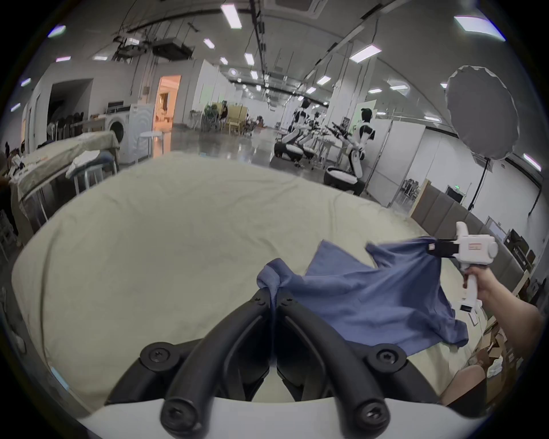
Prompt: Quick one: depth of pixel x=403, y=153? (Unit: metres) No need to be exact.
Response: approximately 2.19 m

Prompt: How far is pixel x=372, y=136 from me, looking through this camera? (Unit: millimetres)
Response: approximately 2112 mm

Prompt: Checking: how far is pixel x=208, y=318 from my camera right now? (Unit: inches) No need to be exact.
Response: approximately 8 in

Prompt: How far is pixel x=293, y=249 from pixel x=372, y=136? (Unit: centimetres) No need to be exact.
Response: approximately 271 cm

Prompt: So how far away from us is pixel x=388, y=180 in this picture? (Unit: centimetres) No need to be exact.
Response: approximately 259 cm

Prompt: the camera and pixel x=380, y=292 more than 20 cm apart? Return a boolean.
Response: true

